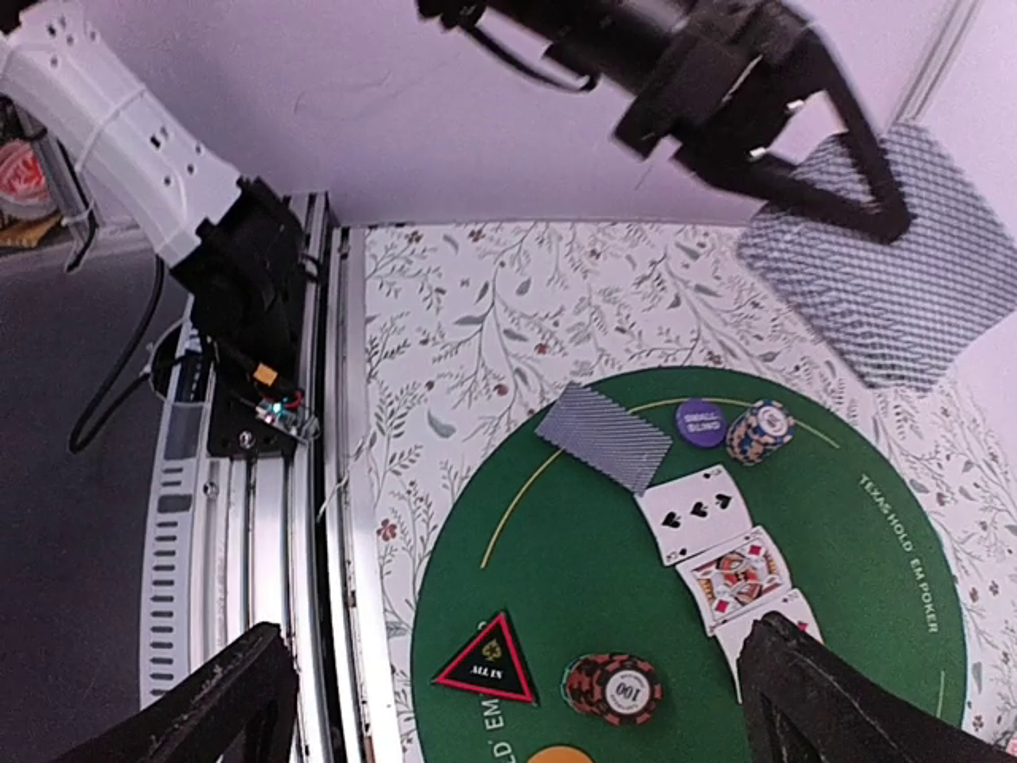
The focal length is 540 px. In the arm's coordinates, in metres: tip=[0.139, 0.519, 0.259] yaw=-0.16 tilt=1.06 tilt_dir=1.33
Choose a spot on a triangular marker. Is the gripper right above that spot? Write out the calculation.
Triangular marker: at (488, 666)
Going straight down, the gripper lands at: (466, 694)
Gap right in the picture ≈ 0.013 m
Gap up in the picture ≈ 0.018 m
Picture right, in the arm's axes = (cos(yaw), sin(yaw)) = (cos(-0.16), sin(-0.16)) = (0.987, -0.159)
Picture up, in the arm's axes = (-sin(yaw), cos(yaw)) = (0.159, 0.987)
Move = gap right · picture right + gap up · picture up = 0.013 · (0.987, -0.159) + 0.018 · (0.159, 0.987) = (0.016, 0.016) m
Target = tip + move = (0.139, 0.519) + (0.016, 0.016) = (0.155, 0.535) m
Length of the move = √(0.016² + 0.016²) = 0.023 m
Lined up (within 0.02 m)? 0.023 ≥ 0.02, so no
